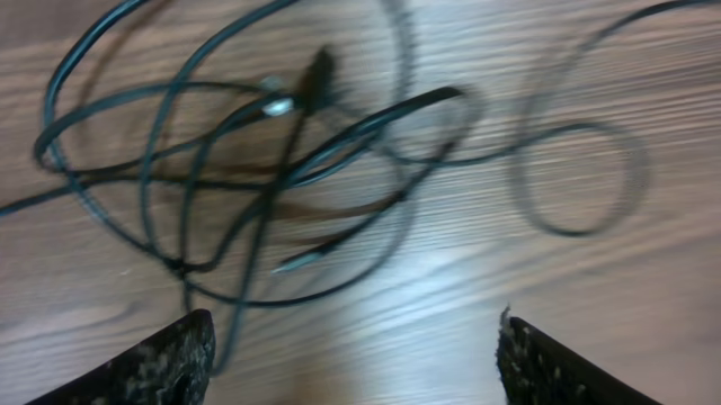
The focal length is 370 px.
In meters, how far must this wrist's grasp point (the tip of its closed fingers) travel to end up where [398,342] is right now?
0.19

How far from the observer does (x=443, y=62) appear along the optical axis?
7.86 inches

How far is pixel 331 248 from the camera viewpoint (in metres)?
0.24

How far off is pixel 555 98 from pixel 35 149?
0.30 m

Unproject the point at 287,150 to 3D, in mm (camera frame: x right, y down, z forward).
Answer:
(-43, -31, 214)

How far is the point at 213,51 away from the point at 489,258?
20.9cm

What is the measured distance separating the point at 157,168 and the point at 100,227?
0.06 metres

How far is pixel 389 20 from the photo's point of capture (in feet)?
0.63

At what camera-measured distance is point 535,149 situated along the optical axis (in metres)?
0.22

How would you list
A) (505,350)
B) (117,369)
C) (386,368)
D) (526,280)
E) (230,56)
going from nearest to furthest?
(117,369) < (505,350) < (230,56) < (526,280) < (386,368)

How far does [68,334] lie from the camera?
0.26 meters

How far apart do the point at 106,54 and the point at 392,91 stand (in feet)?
0.51

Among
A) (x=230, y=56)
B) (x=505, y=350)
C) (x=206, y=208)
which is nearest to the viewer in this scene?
(x=505, y=350)

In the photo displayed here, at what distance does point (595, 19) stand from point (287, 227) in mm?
210

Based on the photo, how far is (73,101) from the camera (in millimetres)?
200

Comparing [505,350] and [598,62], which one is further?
[598,62]

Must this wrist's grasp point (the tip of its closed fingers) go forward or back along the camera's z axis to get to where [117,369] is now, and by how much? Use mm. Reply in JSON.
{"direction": "back", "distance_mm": 33}

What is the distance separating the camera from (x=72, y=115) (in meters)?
0.20

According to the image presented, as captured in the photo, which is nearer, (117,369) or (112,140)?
(117,369)

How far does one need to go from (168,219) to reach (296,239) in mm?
80

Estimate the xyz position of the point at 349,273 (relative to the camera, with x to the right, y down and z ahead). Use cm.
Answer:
(-0.8, 4.7, 24.6)

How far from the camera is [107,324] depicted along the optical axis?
254 mm

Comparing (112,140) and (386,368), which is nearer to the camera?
(112,140)

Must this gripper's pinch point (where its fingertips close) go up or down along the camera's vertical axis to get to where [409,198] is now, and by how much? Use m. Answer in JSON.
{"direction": "up", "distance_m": 0.037}

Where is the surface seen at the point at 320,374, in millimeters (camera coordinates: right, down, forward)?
(-31, 129, 276)

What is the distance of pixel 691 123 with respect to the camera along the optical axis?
0.711 ft

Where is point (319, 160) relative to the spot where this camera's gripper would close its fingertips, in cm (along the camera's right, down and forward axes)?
(-2.4, -5.9, 12.2)
